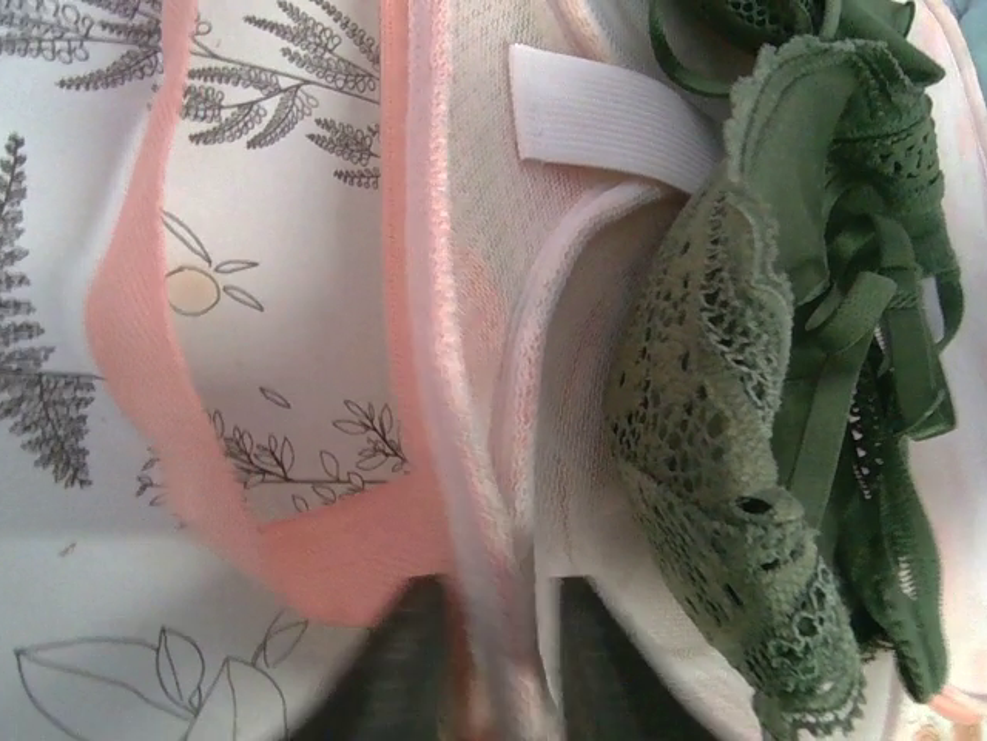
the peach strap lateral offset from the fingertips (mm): left 27
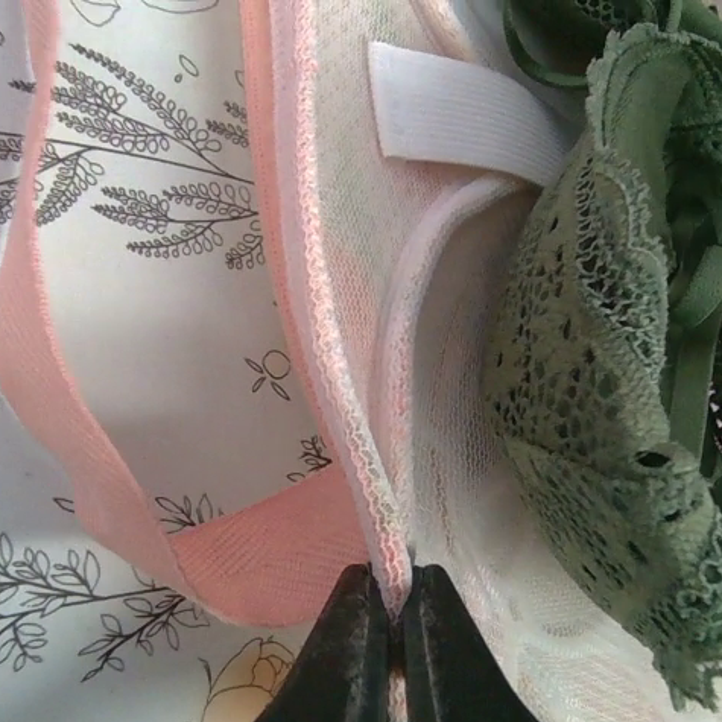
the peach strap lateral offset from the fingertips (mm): left 23
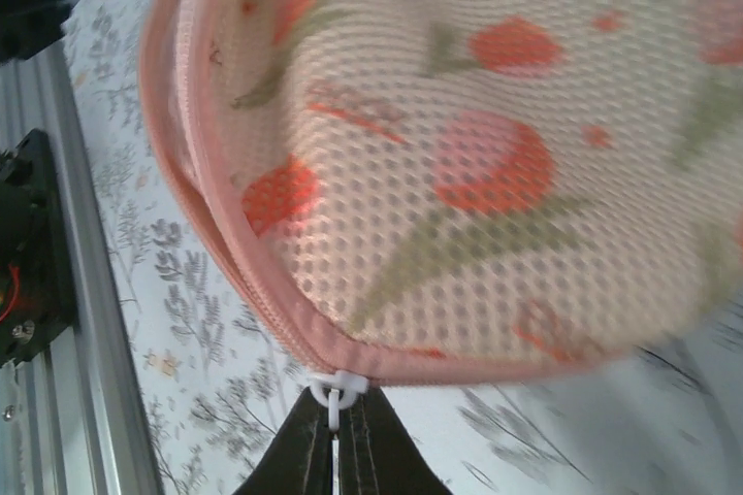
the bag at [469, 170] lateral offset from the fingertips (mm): right 25
